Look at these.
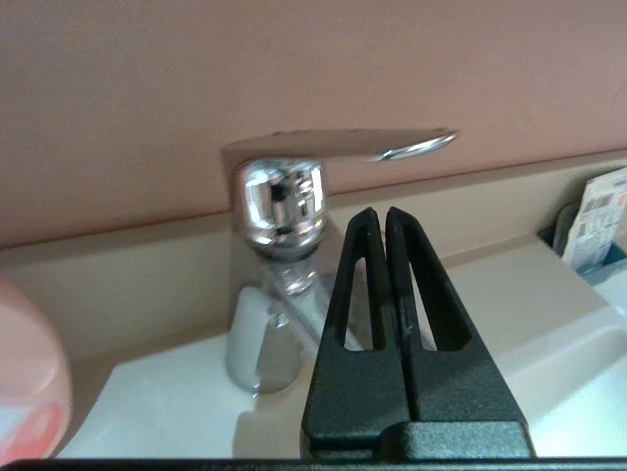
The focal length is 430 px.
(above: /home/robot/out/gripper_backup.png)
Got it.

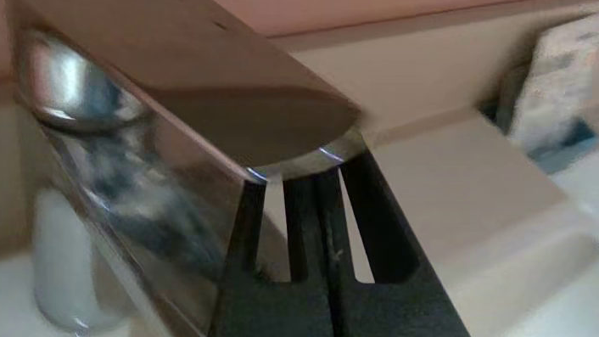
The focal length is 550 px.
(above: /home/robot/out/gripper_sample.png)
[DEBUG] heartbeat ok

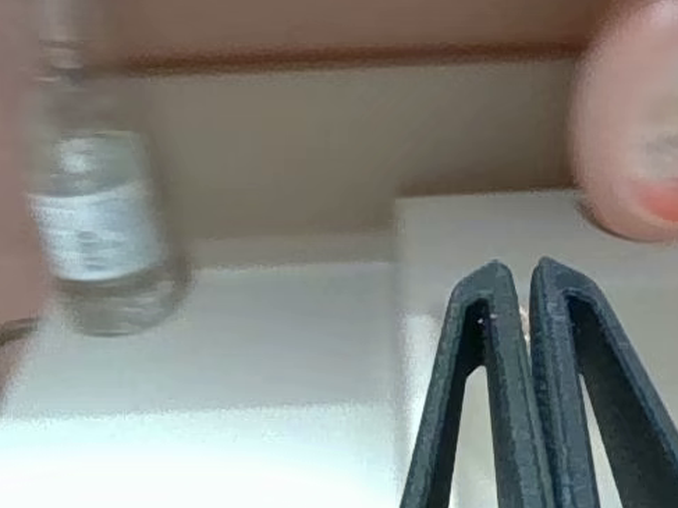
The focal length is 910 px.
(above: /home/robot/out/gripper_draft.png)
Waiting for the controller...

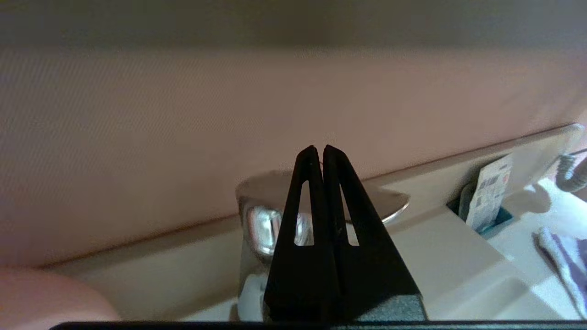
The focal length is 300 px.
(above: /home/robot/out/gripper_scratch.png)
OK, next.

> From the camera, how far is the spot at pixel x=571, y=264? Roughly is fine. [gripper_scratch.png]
Close to 16in.
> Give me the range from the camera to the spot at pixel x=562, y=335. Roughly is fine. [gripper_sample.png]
The spot at pixel x=562, y=335 sits about 14in away.
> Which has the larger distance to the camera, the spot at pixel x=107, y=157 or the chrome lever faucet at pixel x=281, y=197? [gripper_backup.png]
The spot at pixel x=107, y=157 sits farther back.
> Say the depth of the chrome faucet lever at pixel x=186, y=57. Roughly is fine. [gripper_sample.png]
Close to 4in.
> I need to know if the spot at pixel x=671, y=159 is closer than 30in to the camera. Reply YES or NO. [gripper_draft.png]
YES
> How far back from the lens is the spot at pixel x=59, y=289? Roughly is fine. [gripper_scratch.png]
Its depth is about 6in.
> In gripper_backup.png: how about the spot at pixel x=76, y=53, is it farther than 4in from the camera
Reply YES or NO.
YES
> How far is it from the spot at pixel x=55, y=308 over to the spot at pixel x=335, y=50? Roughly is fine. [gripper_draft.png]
Straight line: 9in.
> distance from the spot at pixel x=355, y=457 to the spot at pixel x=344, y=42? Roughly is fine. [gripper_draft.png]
Around 9in.
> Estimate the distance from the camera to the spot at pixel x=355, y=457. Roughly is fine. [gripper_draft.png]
I'd say 18in.
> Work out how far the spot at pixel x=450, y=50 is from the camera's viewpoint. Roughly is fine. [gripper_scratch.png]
The camera is 10in from the spot at pixel x=450, y=50.
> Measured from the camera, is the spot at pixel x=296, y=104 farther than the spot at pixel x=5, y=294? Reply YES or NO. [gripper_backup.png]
YES
